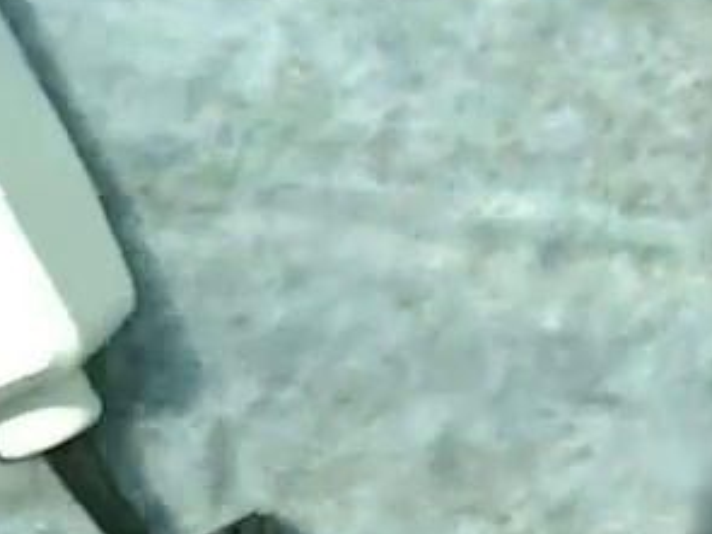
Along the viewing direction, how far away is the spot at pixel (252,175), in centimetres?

Approximately 11.5 cm

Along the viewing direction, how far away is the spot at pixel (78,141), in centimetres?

Approximately 11.6 cm

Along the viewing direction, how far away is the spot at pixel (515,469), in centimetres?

Approximately 11.8 cm

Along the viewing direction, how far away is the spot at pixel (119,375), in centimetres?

Approximately 12.0 cm

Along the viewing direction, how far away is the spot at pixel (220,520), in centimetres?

Approximately 12.2 cm

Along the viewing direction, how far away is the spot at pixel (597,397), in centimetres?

Approximately 11.5 cm

